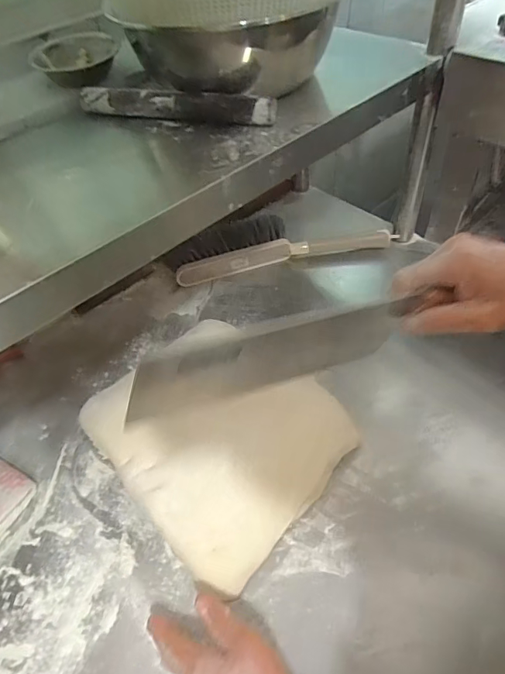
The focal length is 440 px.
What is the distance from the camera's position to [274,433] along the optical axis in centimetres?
49.5

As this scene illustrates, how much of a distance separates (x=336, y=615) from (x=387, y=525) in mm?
106

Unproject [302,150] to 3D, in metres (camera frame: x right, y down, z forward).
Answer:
(0.053, -0.199, 0.473)

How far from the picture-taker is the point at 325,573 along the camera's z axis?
455 millimetres

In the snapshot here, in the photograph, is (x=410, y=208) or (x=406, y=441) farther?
(x=410, y=208)

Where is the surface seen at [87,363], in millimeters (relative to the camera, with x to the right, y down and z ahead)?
(-244, 40, 657)

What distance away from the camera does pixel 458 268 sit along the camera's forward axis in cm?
31.7

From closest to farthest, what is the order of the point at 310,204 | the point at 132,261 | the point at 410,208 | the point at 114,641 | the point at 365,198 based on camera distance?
the point at 114,641
the point at 132,261
the point at 410,208
the point at 310,204
the point at 365,198

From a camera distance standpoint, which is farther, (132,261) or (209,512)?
(132,261)

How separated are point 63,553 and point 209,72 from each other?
21.78 inches

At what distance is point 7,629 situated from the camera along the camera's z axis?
44.3 centimetres

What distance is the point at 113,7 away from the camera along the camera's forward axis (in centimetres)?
48.2

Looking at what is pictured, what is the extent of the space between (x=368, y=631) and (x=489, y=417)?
29.4cm

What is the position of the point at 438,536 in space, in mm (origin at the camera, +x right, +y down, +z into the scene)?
(199, 213, 474)

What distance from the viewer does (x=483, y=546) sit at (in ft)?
1.527

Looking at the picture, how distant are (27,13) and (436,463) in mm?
840

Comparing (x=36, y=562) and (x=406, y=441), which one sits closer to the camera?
(x=36, y=562)

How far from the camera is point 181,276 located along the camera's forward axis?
739 mm

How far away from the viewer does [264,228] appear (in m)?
0.780

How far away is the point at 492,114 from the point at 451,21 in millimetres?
126

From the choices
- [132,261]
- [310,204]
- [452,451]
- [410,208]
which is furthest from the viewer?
[310,204]

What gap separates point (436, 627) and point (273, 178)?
0.474 m

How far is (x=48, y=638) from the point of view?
43.5 centimetres
